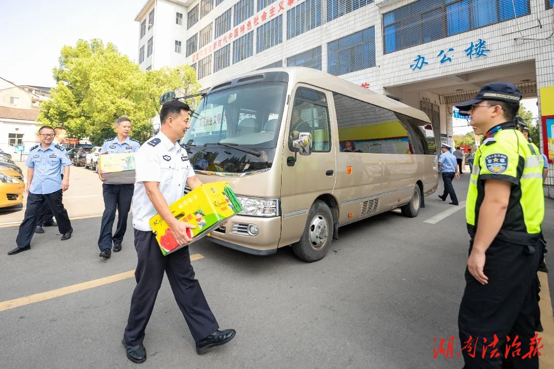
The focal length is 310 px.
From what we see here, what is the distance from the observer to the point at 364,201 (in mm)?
5012

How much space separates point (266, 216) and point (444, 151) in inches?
332

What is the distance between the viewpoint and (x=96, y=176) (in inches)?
638

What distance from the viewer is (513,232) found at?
1.59 meters

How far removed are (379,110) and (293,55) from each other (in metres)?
17.5

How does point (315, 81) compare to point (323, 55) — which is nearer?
point (315, 81)

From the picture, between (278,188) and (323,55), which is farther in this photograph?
(323,55)

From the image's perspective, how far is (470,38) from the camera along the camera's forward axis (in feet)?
44.2

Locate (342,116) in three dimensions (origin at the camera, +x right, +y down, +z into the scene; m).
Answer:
(0.97, -1.01, 4.54)

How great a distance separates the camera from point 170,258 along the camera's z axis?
7.25 feet

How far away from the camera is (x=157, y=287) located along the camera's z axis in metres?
2.18

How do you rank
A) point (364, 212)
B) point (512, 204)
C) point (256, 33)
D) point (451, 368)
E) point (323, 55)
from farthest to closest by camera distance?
point (256, 33), point (323, 55), point (364, 212), point (451, 368), point (512, 204)

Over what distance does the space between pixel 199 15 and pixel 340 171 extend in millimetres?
35655

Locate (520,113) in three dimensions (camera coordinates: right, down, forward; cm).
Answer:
(3026, -878, 3812)

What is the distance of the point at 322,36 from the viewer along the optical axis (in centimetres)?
1953

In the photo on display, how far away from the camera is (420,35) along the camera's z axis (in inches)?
596

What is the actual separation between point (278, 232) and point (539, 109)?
1389 cm

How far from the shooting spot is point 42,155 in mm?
4688

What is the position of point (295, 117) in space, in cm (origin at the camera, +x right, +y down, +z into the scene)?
(22, -82, 374)

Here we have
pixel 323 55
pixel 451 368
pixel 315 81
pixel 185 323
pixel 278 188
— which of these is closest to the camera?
pixel 451 368

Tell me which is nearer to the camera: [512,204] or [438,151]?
[512,204]

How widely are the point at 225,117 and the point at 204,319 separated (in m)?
2.69

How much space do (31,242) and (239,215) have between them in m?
3.69
